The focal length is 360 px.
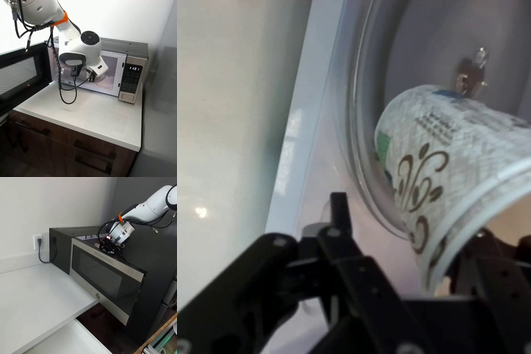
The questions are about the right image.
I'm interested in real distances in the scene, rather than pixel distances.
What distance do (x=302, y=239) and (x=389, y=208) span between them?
159 mm

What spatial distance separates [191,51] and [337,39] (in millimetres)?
84

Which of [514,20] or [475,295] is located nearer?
[475,295]

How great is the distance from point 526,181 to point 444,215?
0.108 feet

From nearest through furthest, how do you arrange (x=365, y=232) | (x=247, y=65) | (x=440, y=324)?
1. (x=440, y=324)
2. (x=247, y=65)
3. (x=365, y=232)

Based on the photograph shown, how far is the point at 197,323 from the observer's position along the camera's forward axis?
0.08 meters

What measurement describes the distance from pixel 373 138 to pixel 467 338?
0.17 metres

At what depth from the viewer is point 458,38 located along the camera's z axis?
0.885 ft

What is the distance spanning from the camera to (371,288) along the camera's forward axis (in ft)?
0.30

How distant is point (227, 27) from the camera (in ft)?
0.69

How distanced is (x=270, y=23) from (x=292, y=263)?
0.566 feet

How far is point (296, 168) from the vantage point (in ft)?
0.77

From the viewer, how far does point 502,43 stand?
0.31 metres

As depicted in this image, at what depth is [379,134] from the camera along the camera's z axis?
0.23 m

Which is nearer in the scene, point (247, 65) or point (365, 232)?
point (247, 65)

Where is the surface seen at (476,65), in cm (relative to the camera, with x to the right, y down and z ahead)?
(9.5, -8.7, 29.2)

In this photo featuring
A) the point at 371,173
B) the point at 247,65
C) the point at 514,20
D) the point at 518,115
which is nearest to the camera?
the point at 247,65

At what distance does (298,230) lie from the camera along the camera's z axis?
244 millimetres

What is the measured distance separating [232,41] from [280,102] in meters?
0.05

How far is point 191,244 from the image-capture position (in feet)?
0.78

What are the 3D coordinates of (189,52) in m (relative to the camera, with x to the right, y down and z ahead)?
(-0.094, -0.072, 0.200)

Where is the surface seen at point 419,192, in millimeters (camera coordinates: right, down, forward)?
(27, 7, 155)

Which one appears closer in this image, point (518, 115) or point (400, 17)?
point (400, 17)
